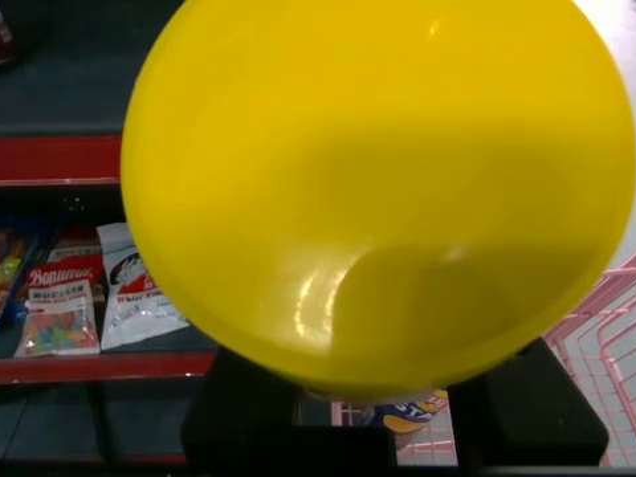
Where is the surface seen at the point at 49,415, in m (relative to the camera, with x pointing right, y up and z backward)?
(-0.630, -0.416, -1.033)

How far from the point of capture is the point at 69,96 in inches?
15.54

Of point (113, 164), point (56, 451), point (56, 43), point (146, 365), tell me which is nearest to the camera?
point (113, 164)

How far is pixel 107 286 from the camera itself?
0.727 metres

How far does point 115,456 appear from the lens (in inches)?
37.47

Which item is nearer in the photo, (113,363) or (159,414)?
(113,363)

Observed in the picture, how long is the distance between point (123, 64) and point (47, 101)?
83 mm

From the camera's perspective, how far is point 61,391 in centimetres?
105.8

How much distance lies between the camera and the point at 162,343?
2.268 ft

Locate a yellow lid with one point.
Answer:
(372,172)

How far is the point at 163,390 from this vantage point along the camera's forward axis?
1.046 metres

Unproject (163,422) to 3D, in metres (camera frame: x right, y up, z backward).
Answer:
(-0.357, -0.426, -1.010)

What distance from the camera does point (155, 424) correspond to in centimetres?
100.9

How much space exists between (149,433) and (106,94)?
85.8 centimetres

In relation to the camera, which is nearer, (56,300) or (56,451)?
(56,300)

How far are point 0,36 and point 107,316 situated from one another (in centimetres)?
42.1

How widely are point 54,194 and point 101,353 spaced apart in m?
0.330

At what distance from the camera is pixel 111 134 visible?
358mm
